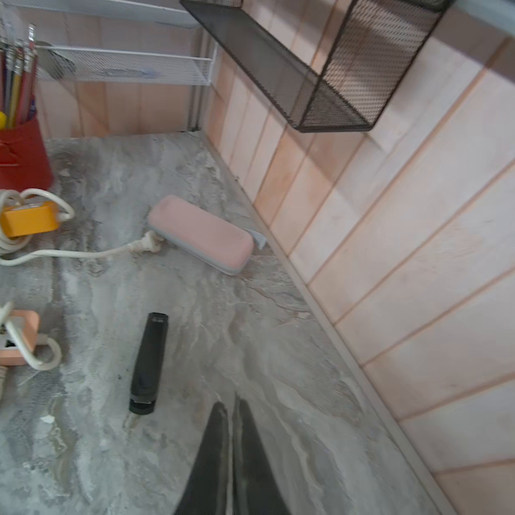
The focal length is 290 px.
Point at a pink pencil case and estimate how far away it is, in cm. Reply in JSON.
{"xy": [201, 233], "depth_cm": 45.8}
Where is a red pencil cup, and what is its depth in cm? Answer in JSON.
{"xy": [10, 151], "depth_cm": 40.0}
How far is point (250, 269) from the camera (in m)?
0.485
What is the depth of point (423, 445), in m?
0.383
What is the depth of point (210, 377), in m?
0.367
